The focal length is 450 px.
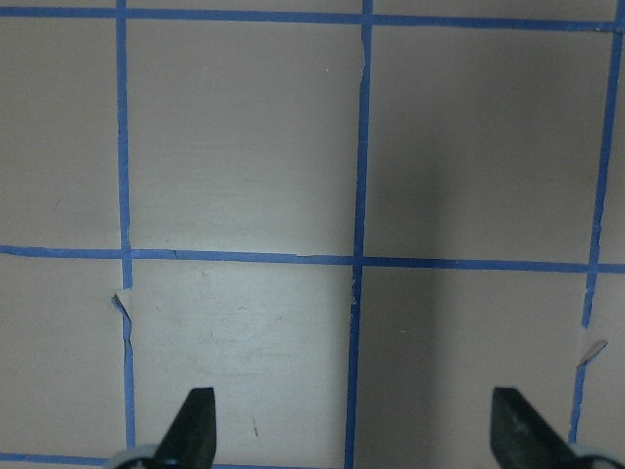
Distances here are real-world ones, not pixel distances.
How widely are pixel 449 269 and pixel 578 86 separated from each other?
0.718ft

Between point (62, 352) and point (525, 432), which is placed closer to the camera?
point (525, 432)

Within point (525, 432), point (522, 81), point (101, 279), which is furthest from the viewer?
point (101, 279)

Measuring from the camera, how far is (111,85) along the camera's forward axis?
17.72 inches

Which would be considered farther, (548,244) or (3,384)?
(3,384)

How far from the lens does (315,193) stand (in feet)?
1.509

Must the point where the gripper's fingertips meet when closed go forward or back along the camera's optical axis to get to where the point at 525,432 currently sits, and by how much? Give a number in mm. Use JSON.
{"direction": "back", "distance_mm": 39}

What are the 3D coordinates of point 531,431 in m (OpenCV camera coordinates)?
(0.057, 0.052, 0.119)

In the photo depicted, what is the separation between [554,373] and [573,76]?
306 mm

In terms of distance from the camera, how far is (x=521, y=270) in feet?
1.530

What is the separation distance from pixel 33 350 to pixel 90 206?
172 millimetres

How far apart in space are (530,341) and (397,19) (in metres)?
0.356

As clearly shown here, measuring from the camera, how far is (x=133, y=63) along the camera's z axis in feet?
1.466

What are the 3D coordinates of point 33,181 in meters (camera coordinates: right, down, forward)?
(-0.292, -0.054, 0.464)

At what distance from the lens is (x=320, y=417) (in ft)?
1.613

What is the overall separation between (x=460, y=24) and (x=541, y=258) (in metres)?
0.247

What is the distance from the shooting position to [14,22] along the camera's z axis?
443mm

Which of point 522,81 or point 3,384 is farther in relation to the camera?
point 3,384

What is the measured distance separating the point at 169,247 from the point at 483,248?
1.067ft

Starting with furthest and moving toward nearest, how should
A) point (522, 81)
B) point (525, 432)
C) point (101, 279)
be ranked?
point (101, 279)
point (522, 81)
point (525, 432)

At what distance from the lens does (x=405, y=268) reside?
46.8 cm

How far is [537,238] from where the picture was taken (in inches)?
18.19

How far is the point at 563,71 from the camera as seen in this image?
44.1 centimetres

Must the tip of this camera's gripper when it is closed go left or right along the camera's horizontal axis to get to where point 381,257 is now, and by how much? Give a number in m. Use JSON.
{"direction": "right", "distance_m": 0.055}

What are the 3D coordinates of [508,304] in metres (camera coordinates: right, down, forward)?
(0.200, 0.074, 0.471)

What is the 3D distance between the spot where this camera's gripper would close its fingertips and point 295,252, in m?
0.312

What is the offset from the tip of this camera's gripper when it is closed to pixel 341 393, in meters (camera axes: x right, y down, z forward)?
(0.015, 0.114, 0.327)
